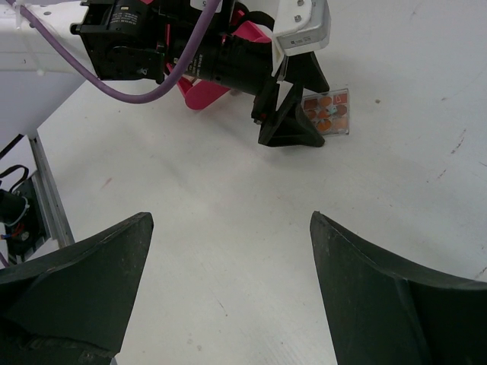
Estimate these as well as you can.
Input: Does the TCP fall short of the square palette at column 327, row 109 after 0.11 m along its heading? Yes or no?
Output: yes
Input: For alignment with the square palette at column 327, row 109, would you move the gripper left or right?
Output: Right, no doubt.
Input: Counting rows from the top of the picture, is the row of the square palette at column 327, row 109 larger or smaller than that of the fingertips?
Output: The row number is smaller for the square palette at column 327, row 109.
